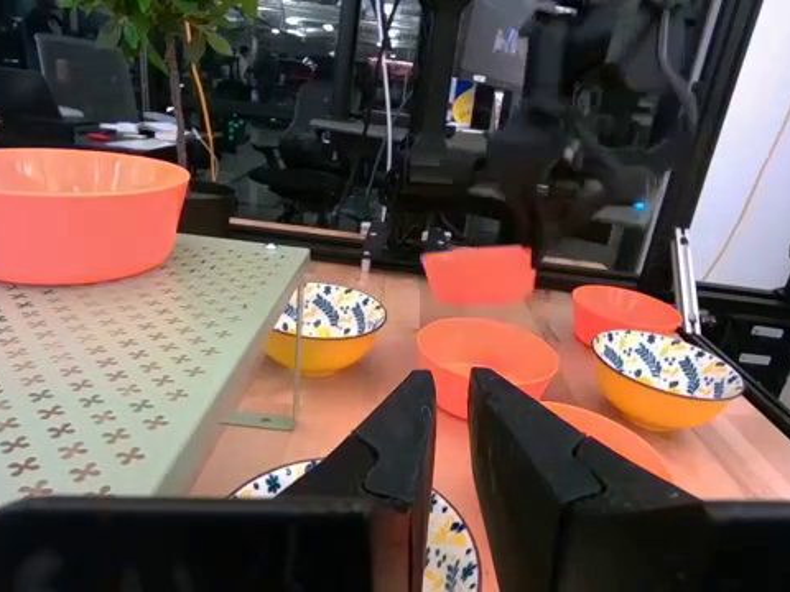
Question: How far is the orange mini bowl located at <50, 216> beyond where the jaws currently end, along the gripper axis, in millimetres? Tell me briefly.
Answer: Roughly 133 mm ahead of the tips.

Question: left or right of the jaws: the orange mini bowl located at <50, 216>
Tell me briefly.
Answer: left

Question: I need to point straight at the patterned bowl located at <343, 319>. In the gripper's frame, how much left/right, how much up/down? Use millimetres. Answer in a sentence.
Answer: It's 67 mm to the left and 124 mm down in the gripper's frame.

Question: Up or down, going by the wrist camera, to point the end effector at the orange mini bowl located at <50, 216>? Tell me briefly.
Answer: Up.

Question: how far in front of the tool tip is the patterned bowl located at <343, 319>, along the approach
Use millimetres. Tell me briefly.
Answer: Still 350 mm.

